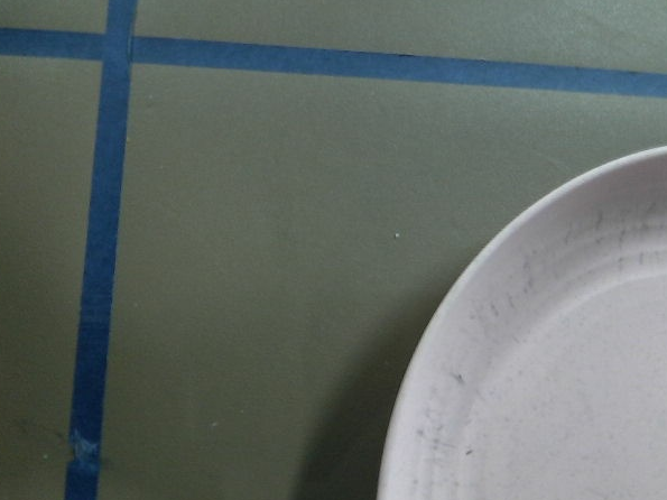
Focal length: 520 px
In camera coordinates, the spot at (x=369, y=203) has a depth of 189 mm.
In camera coordinates, the spot at (x=290, y=86) has a depth of 191 mm.
In camera coordinates, the spot at (x=153, y=223) has a depth of 182 mm.
In camera coordinates, the spot at (x=546, y=182) has a depth of 194 mm.
In camera coordinates, the spot at (x=303, y=229) has a depth of 186 mm.
In camera coordinates, the spot at (x=73, y=473) has a depth of 172 mm.
In camera coordinates, the spot at (x=416, y=17) has a depth of 198 mm.
